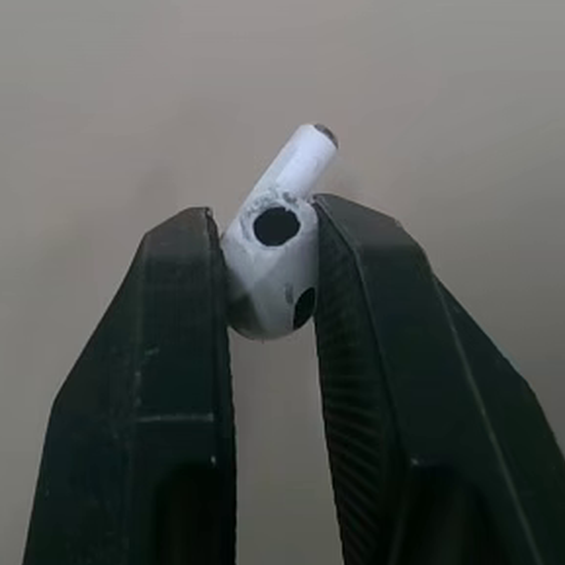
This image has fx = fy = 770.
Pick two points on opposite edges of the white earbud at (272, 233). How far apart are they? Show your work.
True size ≈ 2.7 cm
Opposite edges: (257, 340), (286, 142)
Size in pixels = sqrt((286 - 257)^2 + (340 - 142)^2) = 200 px
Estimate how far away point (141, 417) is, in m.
0.06
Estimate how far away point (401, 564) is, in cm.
6.4
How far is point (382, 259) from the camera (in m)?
0.07
